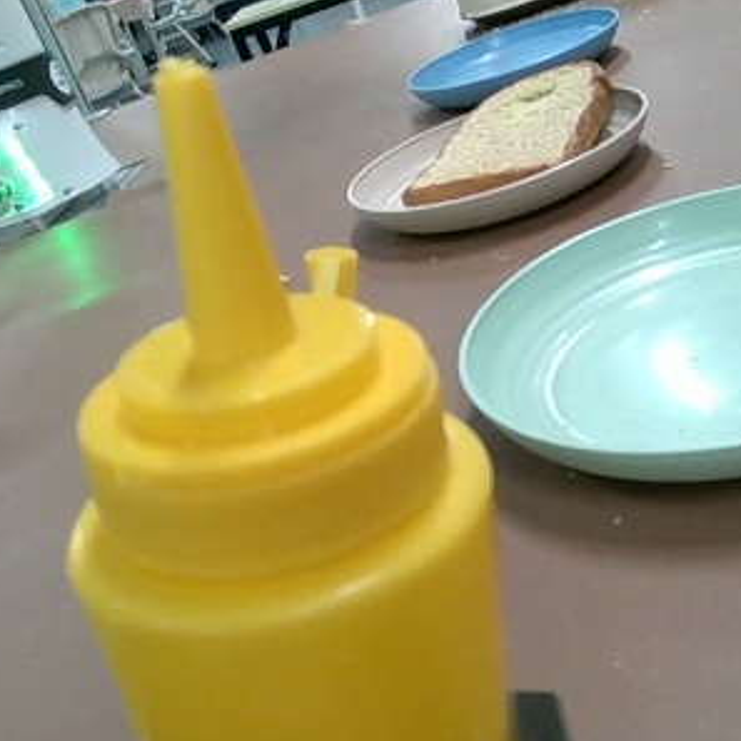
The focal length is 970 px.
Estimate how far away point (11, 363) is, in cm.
62.8
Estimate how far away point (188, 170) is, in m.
0.093
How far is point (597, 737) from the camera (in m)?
0.235
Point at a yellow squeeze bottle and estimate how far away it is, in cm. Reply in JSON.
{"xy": [280, 562], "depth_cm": 9.3}
